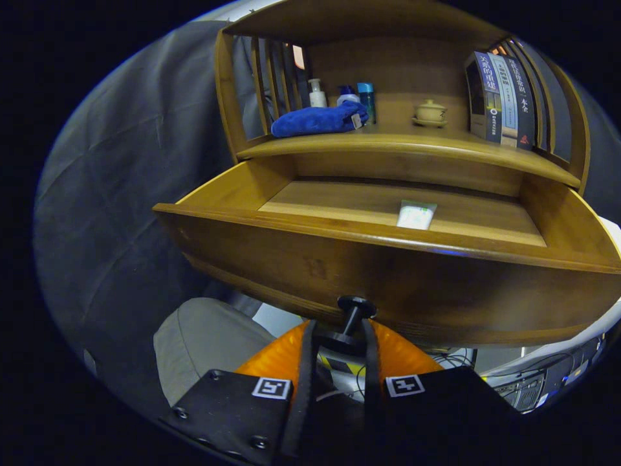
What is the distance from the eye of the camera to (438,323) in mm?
112

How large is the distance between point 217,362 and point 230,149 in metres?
0.356

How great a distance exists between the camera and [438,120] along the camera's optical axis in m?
0.350

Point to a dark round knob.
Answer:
(358, 302)

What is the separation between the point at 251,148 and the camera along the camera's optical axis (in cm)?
35.0

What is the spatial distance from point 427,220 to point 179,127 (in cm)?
92.5

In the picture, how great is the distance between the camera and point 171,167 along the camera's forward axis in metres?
0.663

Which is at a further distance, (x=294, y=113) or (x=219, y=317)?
(x=294, y=113)

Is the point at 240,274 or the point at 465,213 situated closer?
the point at 240,274

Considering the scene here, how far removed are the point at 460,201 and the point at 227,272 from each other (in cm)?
36.4

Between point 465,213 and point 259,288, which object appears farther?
point 465,213

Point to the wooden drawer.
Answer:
[372, 272]

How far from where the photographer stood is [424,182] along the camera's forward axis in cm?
36.0

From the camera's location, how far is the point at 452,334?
0.112m

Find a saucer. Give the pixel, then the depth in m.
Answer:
(429, 123), 0.363 m

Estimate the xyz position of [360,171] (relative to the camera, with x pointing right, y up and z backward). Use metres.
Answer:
(0.099, 0.145, -0.410)

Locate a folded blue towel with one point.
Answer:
(317, 120)

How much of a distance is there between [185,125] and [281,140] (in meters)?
0.620

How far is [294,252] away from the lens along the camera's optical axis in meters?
0.126

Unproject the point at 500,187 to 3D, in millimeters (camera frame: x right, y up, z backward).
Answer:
(355, 108, -274)

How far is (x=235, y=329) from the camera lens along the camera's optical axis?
0.163m
